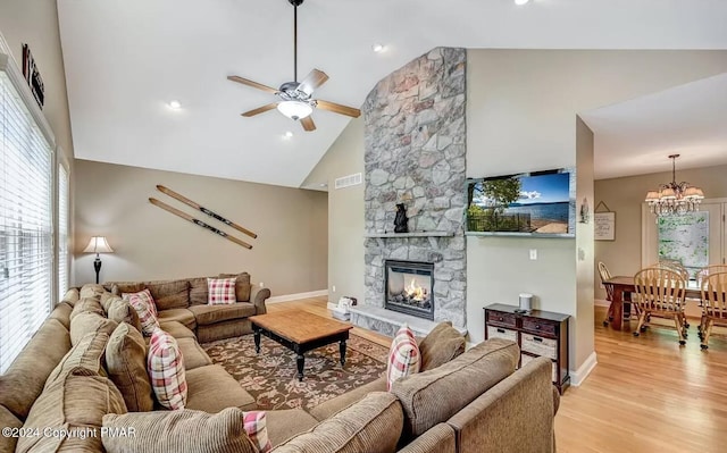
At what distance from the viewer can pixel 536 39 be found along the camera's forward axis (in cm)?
292

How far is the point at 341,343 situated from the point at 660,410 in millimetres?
2783

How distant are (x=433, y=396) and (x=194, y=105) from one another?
15.2 feet

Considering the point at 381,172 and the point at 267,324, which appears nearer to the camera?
the point at 267,324

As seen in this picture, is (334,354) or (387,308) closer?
(334,354)

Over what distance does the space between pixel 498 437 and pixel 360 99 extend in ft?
17.0

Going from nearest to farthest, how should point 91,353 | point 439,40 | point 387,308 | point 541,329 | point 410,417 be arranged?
point 410,417 → point 91,353 → point 541,329 → point 439,40 → point 387,308

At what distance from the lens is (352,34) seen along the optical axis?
12.6ft

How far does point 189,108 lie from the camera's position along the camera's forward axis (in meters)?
4.41

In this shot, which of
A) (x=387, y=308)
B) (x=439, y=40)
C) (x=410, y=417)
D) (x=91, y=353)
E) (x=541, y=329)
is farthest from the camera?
(x=387, y=308)

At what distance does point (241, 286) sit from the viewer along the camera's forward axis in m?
4.80

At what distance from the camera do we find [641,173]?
578cm

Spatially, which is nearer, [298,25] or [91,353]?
[91,353]

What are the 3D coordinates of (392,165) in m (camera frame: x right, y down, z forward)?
(0.45, -0.96, 5.04)

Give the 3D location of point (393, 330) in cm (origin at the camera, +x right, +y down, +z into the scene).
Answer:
(42, 145, 447)

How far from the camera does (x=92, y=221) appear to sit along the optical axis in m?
4.95

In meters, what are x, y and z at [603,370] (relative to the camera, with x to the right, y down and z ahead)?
(2.52, 1.51, 3.38)

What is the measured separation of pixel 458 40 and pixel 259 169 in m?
4.22

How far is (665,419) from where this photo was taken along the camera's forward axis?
250cm

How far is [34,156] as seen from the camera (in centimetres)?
200

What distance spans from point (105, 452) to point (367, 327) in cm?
417

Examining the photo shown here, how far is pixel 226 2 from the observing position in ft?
10.0

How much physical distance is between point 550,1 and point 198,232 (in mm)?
5990
